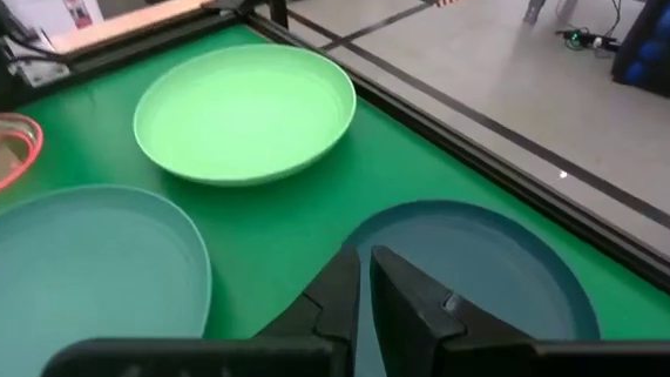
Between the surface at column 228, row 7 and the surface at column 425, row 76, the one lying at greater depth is the surface at column 425, row 76.
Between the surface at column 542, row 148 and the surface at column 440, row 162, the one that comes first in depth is the surface at column 440, row 162.
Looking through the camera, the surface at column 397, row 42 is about 235 cm away.
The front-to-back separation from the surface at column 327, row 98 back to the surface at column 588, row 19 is 200 cm.
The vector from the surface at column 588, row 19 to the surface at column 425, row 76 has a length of 126 cm.
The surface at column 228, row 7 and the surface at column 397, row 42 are 189 cm apart.
